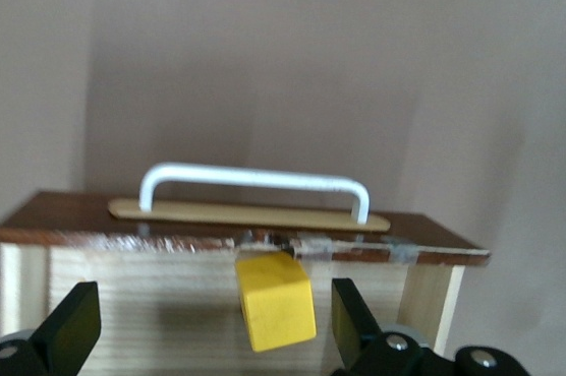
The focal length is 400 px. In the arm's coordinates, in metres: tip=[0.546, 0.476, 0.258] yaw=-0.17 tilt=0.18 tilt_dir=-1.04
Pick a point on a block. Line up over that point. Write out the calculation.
Block: pixel (274, 301)
Spot straight below the gripper: (200, 141)
Offset right in the image ≈ 0.041 m
Offset up in the image ≈ -0.068 m
Image right, in the arm's axes = (cos(yaw), sin(yaw)) = (cos(-0.17), sin(-0.17)) = (0.986, -0.169)
Image up, in the arm's axes = (-sin(yaw), cos(yaw)) = (0.169, 0.986)
Move = offset right × image right + offset up × image up = 0.041 × (0.986, -0.169) + (-0.068) × (0.169, 0.986) = (0.029, -0.074) m
Goal = tip + move = (0.546, 0.476) + (0.029, -0.074) = (0.575, 0.402) m
Distance to move = √(0.029² + (-0.074)²) = 0.079 m
Lined up before the move (within 0.02 m)? 0.079 ≥ 0.02, so no
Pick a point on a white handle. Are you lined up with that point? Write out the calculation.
White handle: pixel (256, 178)
Spot straight below the gripper: (200, 141)
Offset right in the image ≈ 0.033 m
Offset up in the image ≈ 0.009 m (as if seen from straight overhead; perspective puts the point's pixel below the landing spot)
Image right, in the arm's axes = (cos(yaw), sin(yaw)) = (cos(-0.17), sin(-0.17)) = (0.986, -0.169)
Image up, in the arm's axes = (-sin(yaw), cos(yaw)) = (0.169, 0.986)
Move = offset right × image right + offset up × image up = 0.033 × (0.986, -0.169) + 0.009 × (0.169, 0.986) = (0.034, 0.003) m
Goal = tip + move = (0.546, 0.476) + (0.034, 0.003) = (0.580, 0.479) m
Distance to move = √(0.034² + 0.003²) = 0.034 m
Lined up (within 0.02 m)? 0.034 ≥ 0.02, so no
